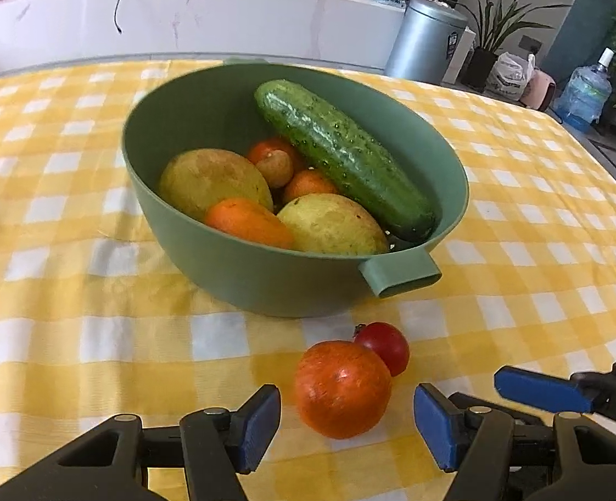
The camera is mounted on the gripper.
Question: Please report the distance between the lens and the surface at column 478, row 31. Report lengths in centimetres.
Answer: It's roughly 175.5 cm from the lens.

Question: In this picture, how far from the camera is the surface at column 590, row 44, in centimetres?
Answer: 196.3 cm from the camera.

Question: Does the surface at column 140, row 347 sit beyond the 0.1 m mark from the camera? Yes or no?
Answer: Yes.

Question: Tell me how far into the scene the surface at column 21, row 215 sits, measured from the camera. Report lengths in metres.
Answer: Somewhere near 0.242 m.

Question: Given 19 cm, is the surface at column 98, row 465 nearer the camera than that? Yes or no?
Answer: Yes.

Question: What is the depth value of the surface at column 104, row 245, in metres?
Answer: It's roughly 0.237 m from the lens.

